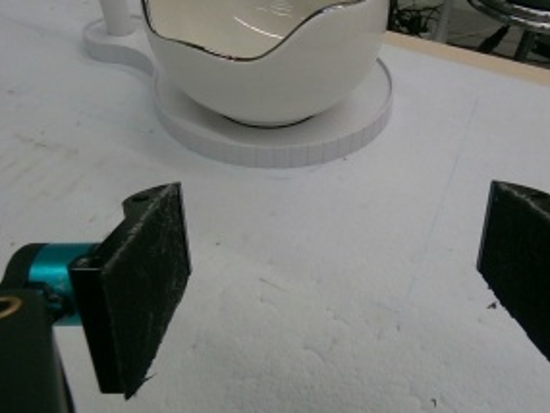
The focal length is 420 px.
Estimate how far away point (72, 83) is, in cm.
30.4
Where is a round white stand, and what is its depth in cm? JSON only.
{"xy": [336, 132], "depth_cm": 25.5}
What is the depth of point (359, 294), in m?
0.192
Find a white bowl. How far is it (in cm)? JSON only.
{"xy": [265, 58], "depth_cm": 19.2}
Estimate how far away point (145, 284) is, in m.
0.086
